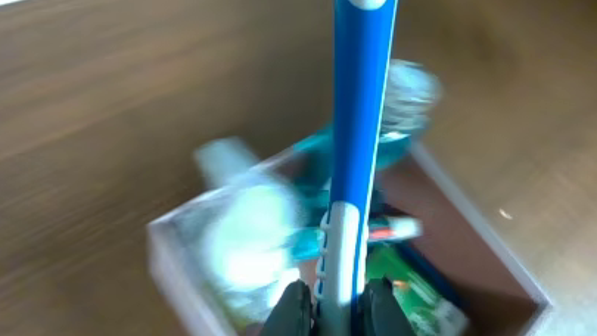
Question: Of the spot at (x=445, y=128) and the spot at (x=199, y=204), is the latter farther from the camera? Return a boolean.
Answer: false

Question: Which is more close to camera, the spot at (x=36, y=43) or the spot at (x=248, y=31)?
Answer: spot at (x=36, y=43)

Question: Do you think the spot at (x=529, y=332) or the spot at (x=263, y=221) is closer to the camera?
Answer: spot at (x=263, y=221)

